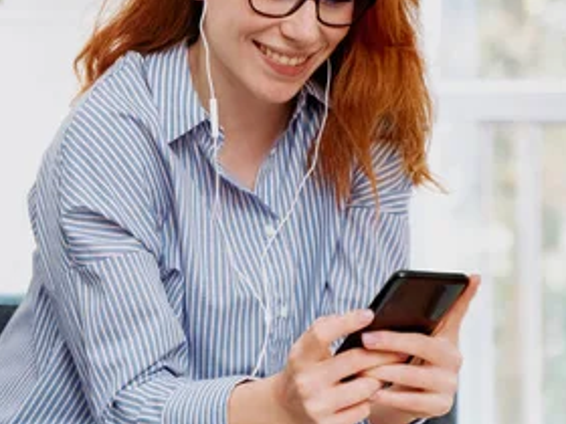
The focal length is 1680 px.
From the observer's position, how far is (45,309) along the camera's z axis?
6.27 ft

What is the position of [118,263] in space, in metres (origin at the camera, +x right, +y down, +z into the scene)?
(-0.17, 0.05, 1.77)

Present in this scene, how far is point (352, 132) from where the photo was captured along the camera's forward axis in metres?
2.00

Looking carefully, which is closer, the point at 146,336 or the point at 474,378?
the point at 146,336

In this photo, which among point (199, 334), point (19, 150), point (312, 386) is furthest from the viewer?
point (19, 150)

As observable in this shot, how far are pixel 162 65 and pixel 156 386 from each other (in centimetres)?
40

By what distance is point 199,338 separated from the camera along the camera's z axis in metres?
1.91

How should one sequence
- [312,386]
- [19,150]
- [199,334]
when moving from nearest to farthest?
[312,386] < [199,334] < [19,150]

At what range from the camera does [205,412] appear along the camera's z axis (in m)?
1.69

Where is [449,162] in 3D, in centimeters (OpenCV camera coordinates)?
(40, -12, 397)

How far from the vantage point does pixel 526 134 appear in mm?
3991

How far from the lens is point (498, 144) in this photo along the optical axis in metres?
4.00

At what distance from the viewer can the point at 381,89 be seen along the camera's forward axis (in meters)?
2.01

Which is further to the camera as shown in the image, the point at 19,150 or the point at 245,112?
the point at 19,150

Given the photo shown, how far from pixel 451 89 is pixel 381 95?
71.6 inches

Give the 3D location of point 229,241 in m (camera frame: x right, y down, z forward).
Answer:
(-0.06, 0.03, 1.93)

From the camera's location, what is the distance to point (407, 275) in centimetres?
152

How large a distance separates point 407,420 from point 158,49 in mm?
536

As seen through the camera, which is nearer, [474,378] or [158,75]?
[158,75]

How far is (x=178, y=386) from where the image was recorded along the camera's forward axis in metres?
1.75

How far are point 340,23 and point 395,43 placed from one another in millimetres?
133

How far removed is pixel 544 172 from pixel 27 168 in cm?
122

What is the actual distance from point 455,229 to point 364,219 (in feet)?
6.66
